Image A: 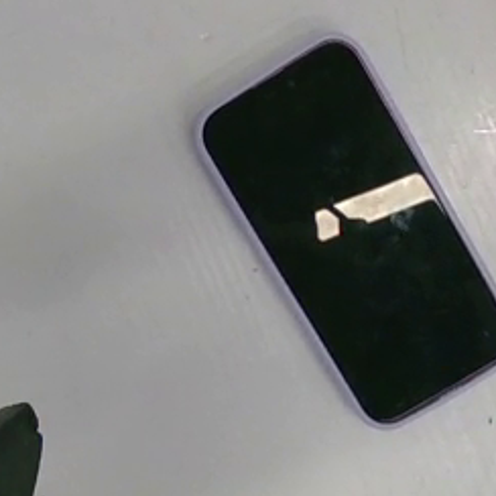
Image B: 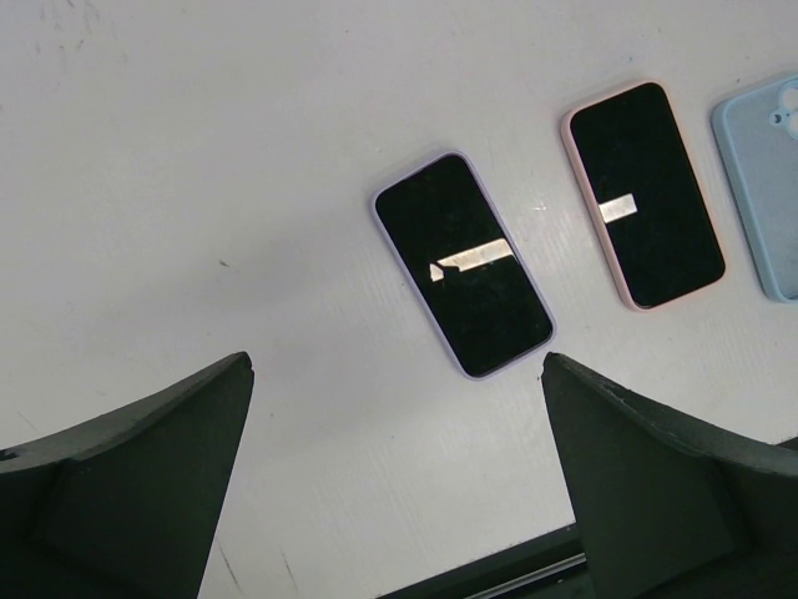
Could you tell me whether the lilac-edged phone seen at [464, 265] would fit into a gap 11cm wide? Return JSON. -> {"estimate": true}
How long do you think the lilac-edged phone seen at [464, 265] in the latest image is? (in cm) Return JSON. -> {"estimate_cm": 14.5}
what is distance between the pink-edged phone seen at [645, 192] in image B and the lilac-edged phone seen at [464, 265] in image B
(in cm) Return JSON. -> {"estimate_cm": 13.3}
